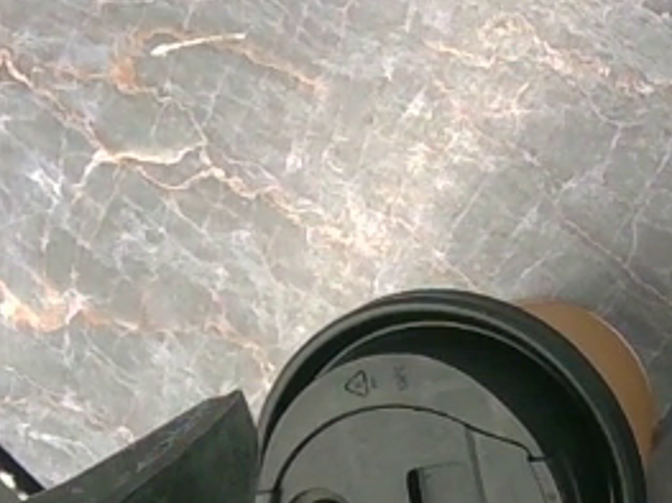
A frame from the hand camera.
| the point at [466, 468]/the point at [502, 187] farther from lens | the point at [502, 187] |
| the point at [290, 412]/the point at [75, 90] farther from lens | the point at [75, 90] |
| the point at [629, 256] z distance from camera | 304 mm |
| depth at the point at [668, 491] | 292 mm |
